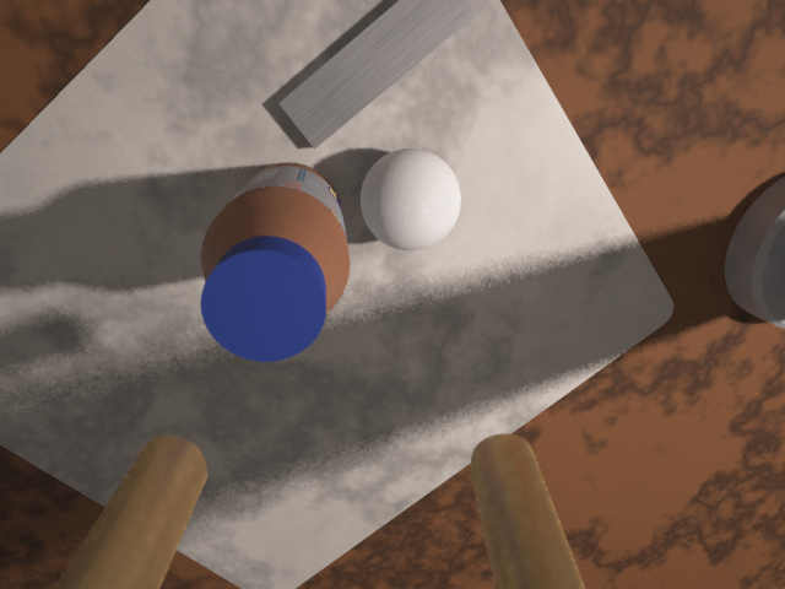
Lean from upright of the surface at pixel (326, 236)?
24 degrees
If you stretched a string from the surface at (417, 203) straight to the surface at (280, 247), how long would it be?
8 cm
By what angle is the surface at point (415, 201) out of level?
11 degrees
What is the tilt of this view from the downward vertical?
24 degrees
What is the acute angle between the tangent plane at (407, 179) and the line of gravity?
54 degrees
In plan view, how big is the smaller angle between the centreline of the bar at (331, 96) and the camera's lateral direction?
37 degrees
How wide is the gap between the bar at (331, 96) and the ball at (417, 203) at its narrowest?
2 cm
